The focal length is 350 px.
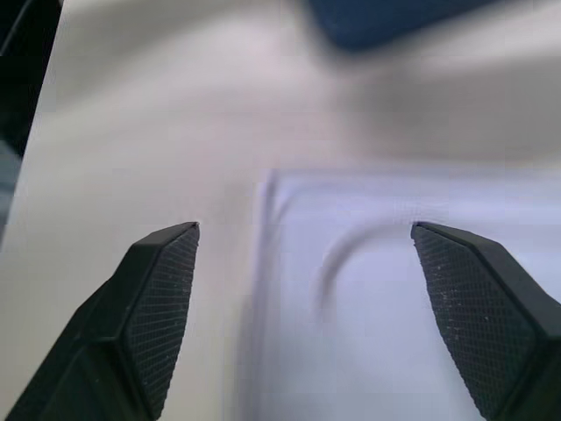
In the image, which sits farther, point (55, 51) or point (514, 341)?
point (55, 51)

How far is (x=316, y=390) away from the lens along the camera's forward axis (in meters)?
0.108

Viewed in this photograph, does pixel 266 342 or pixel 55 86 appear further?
pixel 55 86

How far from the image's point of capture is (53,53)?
0.223 m

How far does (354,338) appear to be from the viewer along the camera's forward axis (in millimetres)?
116

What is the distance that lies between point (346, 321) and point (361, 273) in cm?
2.0

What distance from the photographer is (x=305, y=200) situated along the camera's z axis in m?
0.152

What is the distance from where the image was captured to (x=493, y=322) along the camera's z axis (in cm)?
6.6

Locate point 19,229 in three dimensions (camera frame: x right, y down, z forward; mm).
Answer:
(-117, 9, 156)

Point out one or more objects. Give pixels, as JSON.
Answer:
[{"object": "white tray", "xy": [394, 299]}]

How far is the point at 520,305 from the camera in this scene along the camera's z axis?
0.061 metres

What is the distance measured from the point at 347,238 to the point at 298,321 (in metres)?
0.039

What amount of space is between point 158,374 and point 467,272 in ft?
0.226

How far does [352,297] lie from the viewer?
0.126 metres

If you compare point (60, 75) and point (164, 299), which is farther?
point (60, 75)

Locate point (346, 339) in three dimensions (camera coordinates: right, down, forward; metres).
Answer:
(0.024, 0.044, 0.117)

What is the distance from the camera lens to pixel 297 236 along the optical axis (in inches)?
5.59

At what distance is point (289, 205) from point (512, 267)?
93 mm
